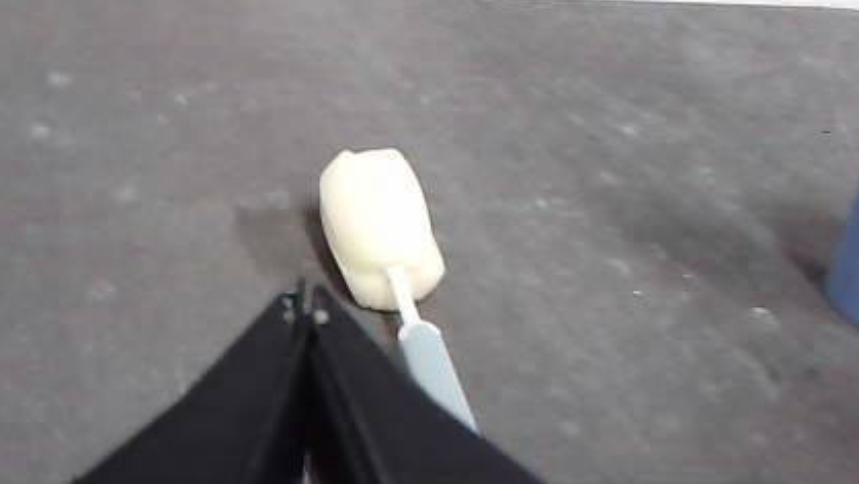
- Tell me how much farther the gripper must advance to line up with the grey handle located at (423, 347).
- roughly 23.2 cm
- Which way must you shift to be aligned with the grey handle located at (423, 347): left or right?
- right
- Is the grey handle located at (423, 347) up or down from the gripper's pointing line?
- down
